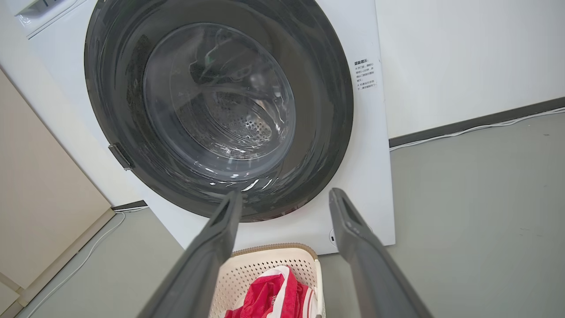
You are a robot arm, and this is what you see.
Taking depth into account, point (271, 48) and point (134, 243) are 914 millimetres apart.
Taking depth into account, point (467, 274) and point (245, 20) are 645 millimetres apart.
Taking depth into account, point (281, 18) and point (376, 141) are 259 millimetres apart.
Seen from the camera, point (281, 18) lies at a depth of 284 millimetres.
The camera's distance to point (271, 48) comes out to 312 millimetres.
Point (467, 274) has a depth from the camera of 453 millimetres.
